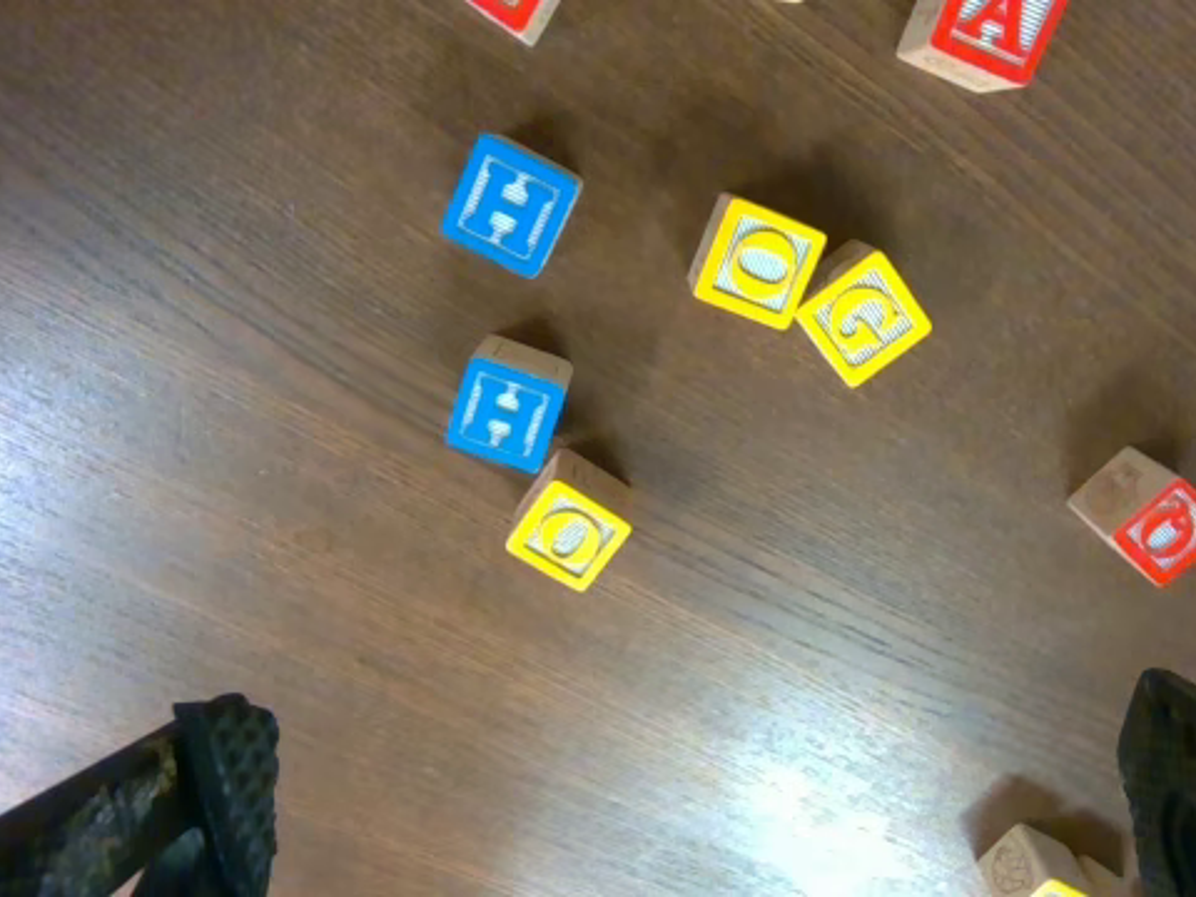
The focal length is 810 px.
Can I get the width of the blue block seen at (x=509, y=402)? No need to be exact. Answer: Roughly 30 mm.
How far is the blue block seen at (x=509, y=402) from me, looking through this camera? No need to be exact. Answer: Roughly 244 mm.
